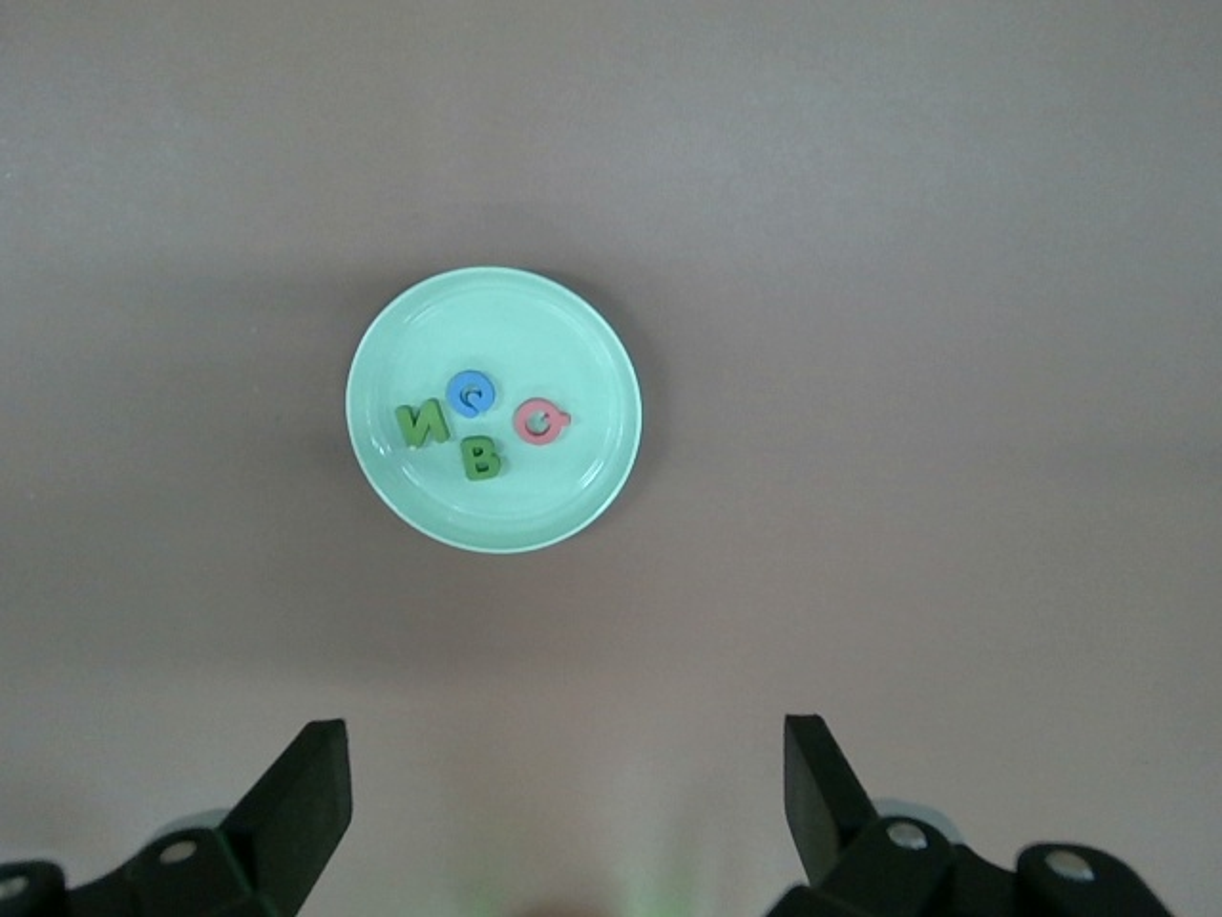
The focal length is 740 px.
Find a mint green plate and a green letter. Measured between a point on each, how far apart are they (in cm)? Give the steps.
Mint green plate: at (503, 323), depth ~ 49.9 cm
Green letter: at (430, 421), depth ~ 51.5 cm
Difference across the image ~ 8.4 cm
Depth difference = 51.5 - 49.9 = 1.6 cm
Straight-line distance = sqrt(difference across the image**2 + depth difference**2) = sqrt(8.4**2 + 1.6**2) = 8.6 cm
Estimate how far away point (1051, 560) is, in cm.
55.1
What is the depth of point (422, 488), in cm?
53.0
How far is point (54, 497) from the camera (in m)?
0.546
